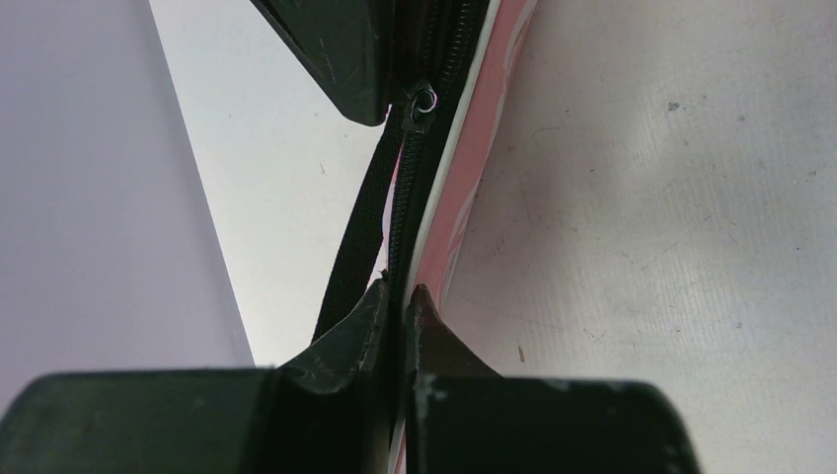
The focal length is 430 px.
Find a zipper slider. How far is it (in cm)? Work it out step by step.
Pixel: (422, 98)
Opposite edges: (418, 132), (424, 80)
Span in the image = √((424 - 418)² + (132 - 80)²) = 52 px
True span ≈ 1.4 cm
Depth = focal length × true span / span in the image = 430 × 1.4 / 52 = 11.6 cm
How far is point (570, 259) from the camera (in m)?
0.275
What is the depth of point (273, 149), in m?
0.420
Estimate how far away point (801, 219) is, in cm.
20.6
